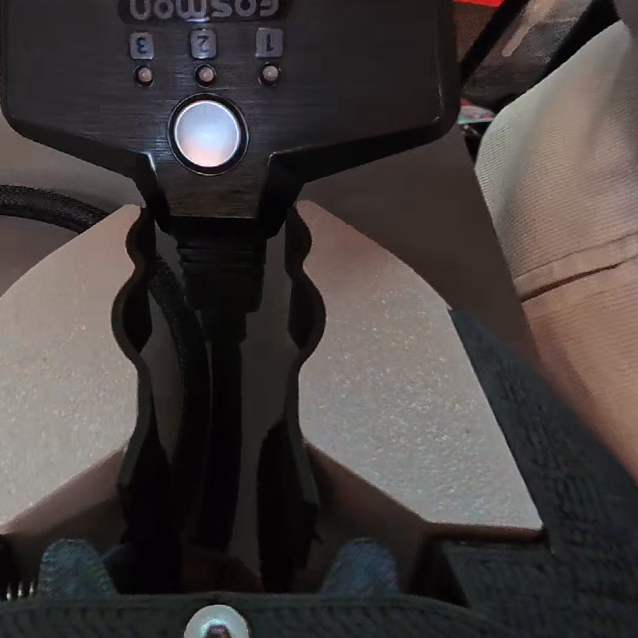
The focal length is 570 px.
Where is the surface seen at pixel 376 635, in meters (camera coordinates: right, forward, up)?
(0.004, 0.055, -0.027)

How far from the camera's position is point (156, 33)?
0.100 metres

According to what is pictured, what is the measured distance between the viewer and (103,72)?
0.102m

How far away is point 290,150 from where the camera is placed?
0.355ft

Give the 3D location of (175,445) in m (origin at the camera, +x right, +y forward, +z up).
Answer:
(-0.041, 0.154, -0.034)

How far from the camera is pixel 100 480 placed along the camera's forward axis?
0.219 feet

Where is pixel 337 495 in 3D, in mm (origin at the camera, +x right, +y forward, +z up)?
(1, 73, -21)

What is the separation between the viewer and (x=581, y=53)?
265mm

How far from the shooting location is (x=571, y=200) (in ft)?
0.726

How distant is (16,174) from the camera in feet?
0.537

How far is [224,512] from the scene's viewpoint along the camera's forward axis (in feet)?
0.492

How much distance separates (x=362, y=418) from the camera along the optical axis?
0.079 meters
